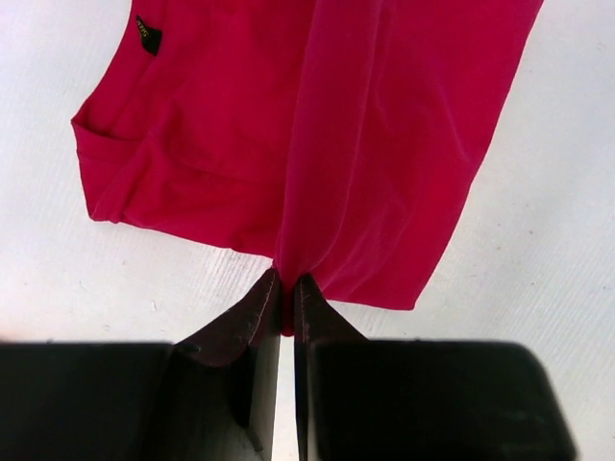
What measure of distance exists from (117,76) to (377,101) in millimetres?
168

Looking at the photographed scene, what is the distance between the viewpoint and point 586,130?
0.257m

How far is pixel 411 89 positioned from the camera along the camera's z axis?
0.227 metres

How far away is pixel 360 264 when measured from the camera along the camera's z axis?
24.2 cm

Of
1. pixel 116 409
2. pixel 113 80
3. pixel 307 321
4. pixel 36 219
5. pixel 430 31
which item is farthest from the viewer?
pixel 36 219

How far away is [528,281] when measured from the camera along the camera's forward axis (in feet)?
0.916

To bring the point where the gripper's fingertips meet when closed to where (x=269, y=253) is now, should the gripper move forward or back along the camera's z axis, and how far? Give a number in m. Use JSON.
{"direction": "forward", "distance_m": 0.123}

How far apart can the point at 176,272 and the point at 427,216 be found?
184mm

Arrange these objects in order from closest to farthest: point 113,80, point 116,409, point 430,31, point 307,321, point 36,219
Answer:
point 116,409, point 307,321, point 430,31, point 113,80, point 36,219

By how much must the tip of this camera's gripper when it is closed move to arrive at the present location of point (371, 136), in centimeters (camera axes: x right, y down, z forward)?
(4.6, -7.7, 7.6)

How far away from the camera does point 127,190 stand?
0.252 metres

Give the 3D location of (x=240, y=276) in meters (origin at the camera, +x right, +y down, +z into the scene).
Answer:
(-0.047, 0.030, 0.281)

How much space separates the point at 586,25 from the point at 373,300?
0.229 m

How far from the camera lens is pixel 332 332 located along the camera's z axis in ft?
0.279

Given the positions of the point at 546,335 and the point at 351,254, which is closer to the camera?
the point at 351,254

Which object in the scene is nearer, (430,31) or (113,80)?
(430,31)

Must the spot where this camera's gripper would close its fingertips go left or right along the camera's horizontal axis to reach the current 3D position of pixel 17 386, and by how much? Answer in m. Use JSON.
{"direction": "left", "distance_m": 0.019}

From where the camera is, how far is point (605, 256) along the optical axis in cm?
27.5

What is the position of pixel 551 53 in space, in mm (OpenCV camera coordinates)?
(165, -122, 247)

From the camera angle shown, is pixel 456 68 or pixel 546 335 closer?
pixel 456 68

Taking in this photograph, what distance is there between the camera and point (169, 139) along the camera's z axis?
0.248 meters

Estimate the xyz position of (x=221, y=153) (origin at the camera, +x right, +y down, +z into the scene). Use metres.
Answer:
(-0.055, -0.056, 0.251)

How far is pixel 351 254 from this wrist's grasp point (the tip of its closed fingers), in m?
0.086

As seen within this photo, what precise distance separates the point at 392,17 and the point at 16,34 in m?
0.246

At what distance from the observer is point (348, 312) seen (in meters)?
0.285

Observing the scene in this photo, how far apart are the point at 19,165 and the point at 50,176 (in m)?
0.023

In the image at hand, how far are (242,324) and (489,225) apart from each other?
236 mm
